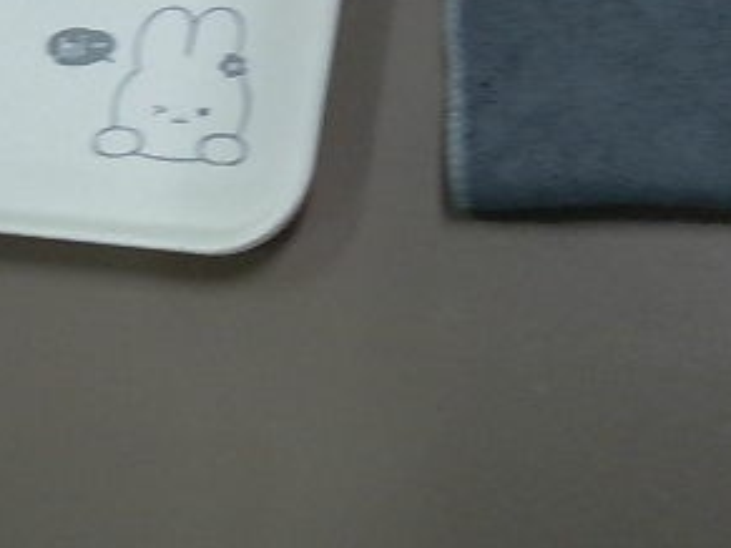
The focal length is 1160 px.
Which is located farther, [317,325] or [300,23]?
[300,23]

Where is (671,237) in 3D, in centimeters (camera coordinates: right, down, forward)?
(10.0, -1.2, 37.9)

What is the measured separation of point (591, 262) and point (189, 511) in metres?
0.155

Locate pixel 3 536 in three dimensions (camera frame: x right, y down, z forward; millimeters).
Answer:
(-122, 88, 400)

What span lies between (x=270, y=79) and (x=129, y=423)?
132 mm

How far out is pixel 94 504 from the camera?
39.6cm

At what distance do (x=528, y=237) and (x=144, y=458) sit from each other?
149 millimetres

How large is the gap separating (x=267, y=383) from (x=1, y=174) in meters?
0.134

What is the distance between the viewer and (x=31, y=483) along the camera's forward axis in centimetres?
40.3

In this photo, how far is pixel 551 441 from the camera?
370 millimetres

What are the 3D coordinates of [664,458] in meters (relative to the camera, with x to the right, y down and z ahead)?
(0.092, 0.056, 0.362)

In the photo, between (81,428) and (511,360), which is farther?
(81,428)

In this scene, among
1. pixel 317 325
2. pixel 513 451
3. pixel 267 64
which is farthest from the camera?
pixel 267 64

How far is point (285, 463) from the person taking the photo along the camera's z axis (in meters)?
0.386

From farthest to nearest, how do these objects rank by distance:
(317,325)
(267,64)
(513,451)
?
1. (267,64)
2. (317,325)
3. (513,451)

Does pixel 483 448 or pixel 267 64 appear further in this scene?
pixel 267 64

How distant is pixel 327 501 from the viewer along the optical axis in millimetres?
380

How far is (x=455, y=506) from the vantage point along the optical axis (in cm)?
37.1

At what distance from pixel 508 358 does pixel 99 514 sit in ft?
0.479

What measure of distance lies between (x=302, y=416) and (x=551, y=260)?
97mm

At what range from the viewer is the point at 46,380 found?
0.412m

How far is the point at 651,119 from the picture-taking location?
1.242 ft

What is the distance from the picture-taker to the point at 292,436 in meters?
0.388
